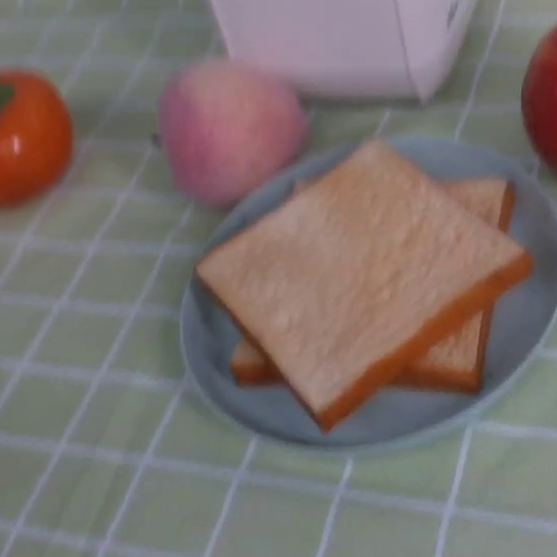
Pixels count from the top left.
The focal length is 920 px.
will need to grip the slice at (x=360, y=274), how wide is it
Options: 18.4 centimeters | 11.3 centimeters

11.3 centimeters

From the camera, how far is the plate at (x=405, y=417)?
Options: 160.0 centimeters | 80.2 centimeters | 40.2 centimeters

40.2 centimeters

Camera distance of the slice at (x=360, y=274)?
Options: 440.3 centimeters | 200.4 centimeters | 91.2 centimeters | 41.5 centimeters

41.5 centimeters

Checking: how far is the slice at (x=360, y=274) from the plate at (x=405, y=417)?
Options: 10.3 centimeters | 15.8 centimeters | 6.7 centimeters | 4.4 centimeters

6.7 centimeters

